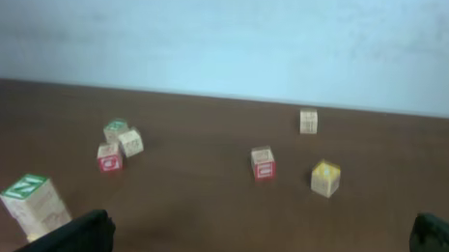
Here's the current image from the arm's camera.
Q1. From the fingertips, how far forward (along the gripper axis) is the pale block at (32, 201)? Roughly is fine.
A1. About 153 mm.

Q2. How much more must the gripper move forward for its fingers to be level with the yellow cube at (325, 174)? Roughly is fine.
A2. About 285 mm.

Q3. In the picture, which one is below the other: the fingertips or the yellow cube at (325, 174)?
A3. The fingertips.

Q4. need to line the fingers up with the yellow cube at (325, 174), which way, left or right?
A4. Right.

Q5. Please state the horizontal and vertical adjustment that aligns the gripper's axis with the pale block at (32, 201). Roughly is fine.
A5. 211 mm left; 123 mm down.

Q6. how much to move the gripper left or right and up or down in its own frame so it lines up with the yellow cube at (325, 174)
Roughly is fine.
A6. 89 mm right; 186 mm down.

